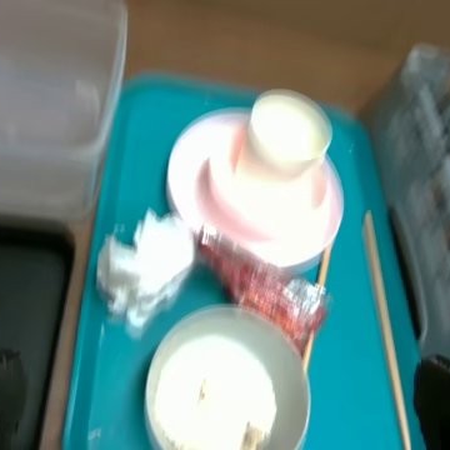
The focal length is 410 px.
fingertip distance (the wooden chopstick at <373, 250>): 372 mm
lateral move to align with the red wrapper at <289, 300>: 57 mm to the right
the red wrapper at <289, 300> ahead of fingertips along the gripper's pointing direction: 213 mm
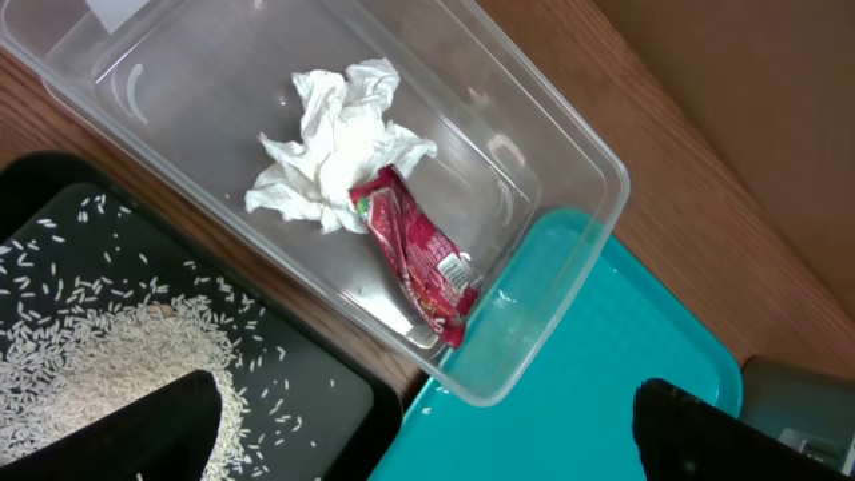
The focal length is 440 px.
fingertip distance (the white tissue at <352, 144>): 209 mm
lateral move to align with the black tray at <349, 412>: 58 mm to the left
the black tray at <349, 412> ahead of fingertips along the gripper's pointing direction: 159 mm
